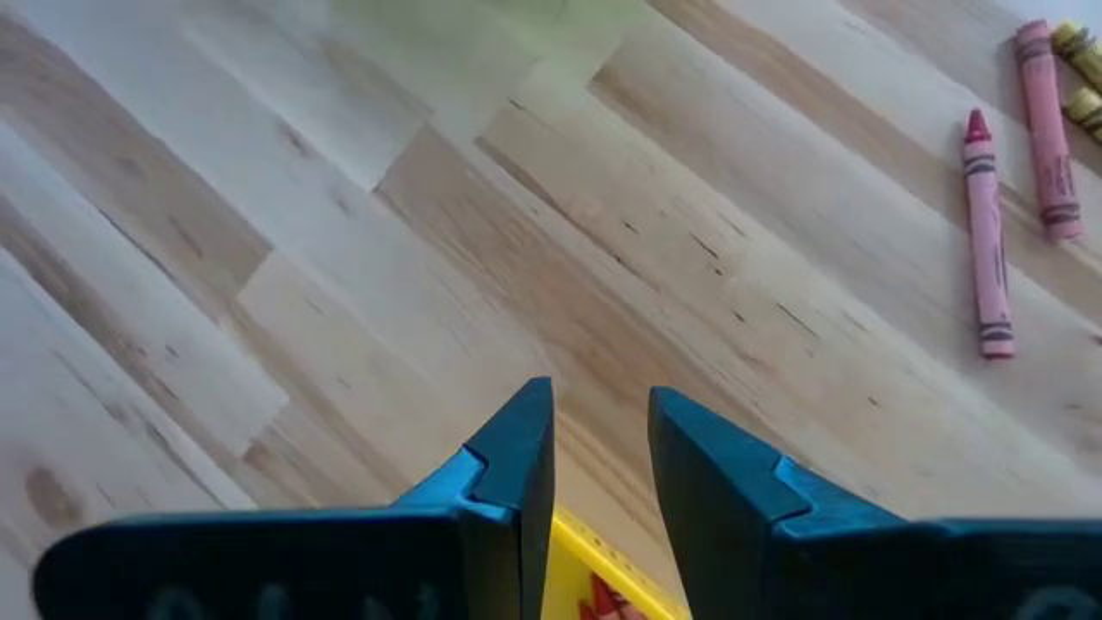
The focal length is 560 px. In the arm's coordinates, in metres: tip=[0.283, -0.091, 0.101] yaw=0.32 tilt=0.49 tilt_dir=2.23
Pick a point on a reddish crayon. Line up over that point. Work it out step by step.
Reddish crayon: pixel (989, 259)
Going straight down, the gripper lands at: (638, 386)
Error right in the picture ≈ 0.126 m
Error up in the picture ≈ 0.047 m
Picture right, in the arm's axes = (cos(yaw), sin(yaw)) = (cos(0.32), sin(0.32)) = (0.949, 0.315)
Picture up, in the arm's axes = (-sin(yaw), cos(yaw)) = (-0.315, 0.949)
Move = error right · picture right + error up · picture up = 0.126 · (0.949, 0.315) + 0.047 · (-0.315, 0.949) = (0.105, 0.084) m
Goal = tip + move = (0.283, -0.091) + (0.105, 0.084) = (0.388, -0.007) m
Length of the move = √(0.105² + 0.084²) = 0.134 m
Lined up before the move (within 0.02 m)? 0.134 ≥ 0.02, so no
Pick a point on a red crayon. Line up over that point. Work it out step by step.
Red crayon: pixel (1058, 198)
Going straight down, the gripper lands at: (638, 386)
Error right in the picture ≈ 0.149 m
Error up in the picture ≈ 0.069 m
Picture right, in the arm's axes = (cos(yaw), sin(yaw)) = (cos(0.32), sin(0.32)) = (0.949, 0.315)
Picture up, in the arm's axes = (-sin(yaw), cos(yaw)) = (-0.315, 0.949)
Move = error right · picture right + error up · picture up = 0.149 · (0.949, 0.315) + 0.069 · (-0.315, 0.949) = (0.120, 0.112) m
Goal = tip + move = (0.283, -0.091) + (0.120, 0.112) = (0.403, 0.021) m
Length of the move = √(0.120² + 0.112²) = 0.164 m
Lined up before the move (within 0.02 m)? 0.164 ≥ 0.02, so no
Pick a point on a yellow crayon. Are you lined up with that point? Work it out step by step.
Yellow crayon: pixel (1070, 31)
Going straight down, the gripper lands at: (638, 386)
Error right in the picture ≈ 0.155 m
Error up in the picture ≈ 0.129 m
Picture right, in the arm's axes = (cos(yaw), sin(yaw)) = (cos(0.32), sin(0.32)) = (0.949, 0.315)
Picture up, in the arm's axes = (-sin(yaw), cos(yaw)) = (-0.315, 0.949)
Move = error right · picture right + error up · picture up = 0.155 · (0.949, 0.315) + 0.129 · (-0.315, 0.949) = (0.106, 0.171) m
Goal = tip + move = (0.283, -0.091) + (0.106, 0.171) = (0.389, 0.080) m
Length of the move = √(0.106² + 0.171²) = 0.201 m
Lined up (within 0.02 m)? 0.201 ≥ 0.02, so no
